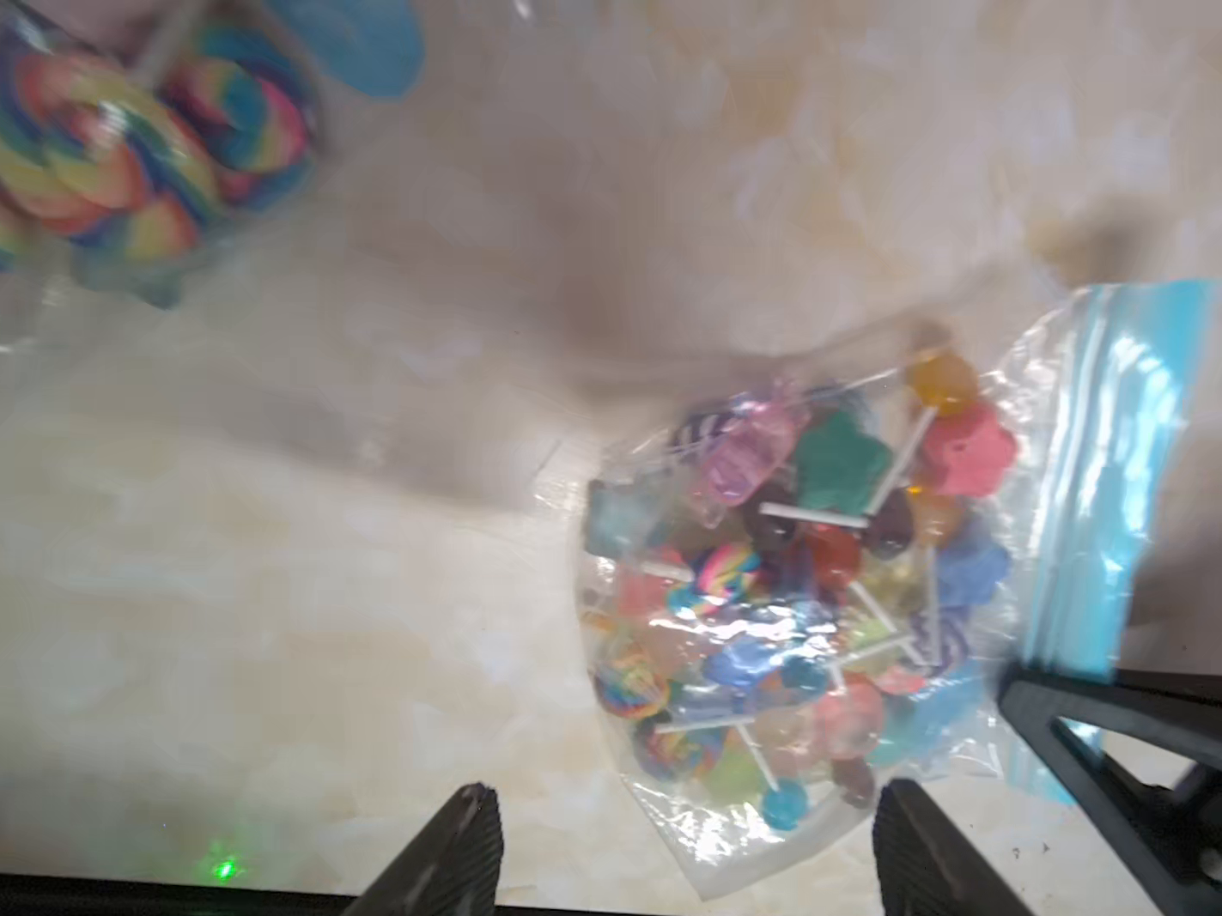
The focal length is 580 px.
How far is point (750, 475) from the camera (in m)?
0.129
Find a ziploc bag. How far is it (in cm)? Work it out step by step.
Pixel: (877, 527)
Endpoints: (598, 703), (1164, 457)
Span in the image = sqrt((1164 - 598)^2 + (703 - 457)^2) = 617 px
Physical span: about 15.4 cm
Distance = focal length * physical span / span in the image = 580 * 15.4 / 617 = 14.5 cm
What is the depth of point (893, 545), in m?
0.139
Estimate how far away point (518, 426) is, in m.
0.125
